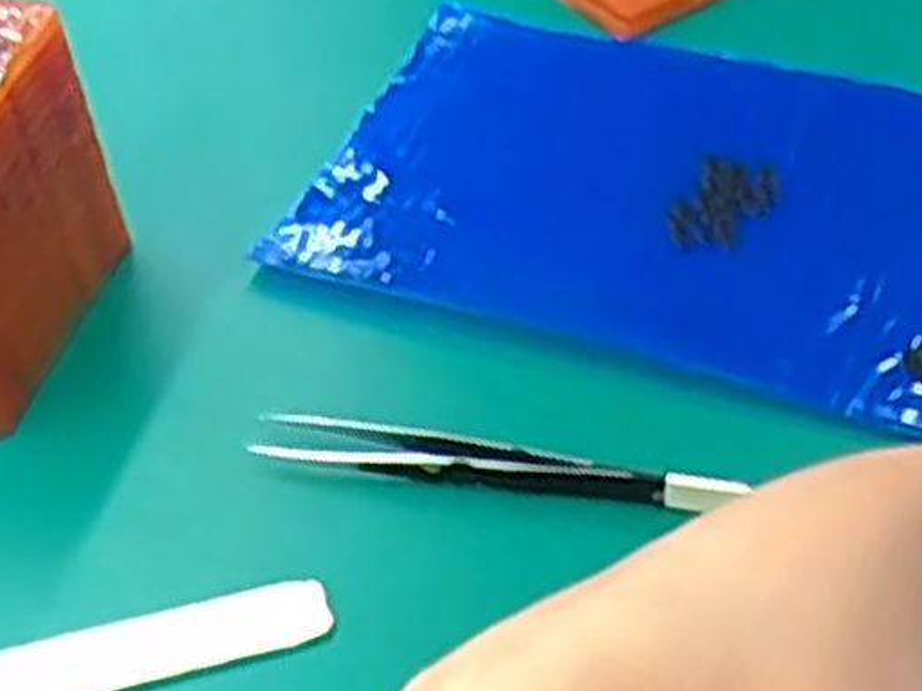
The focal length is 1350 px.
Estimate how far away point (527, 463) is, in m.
0.343
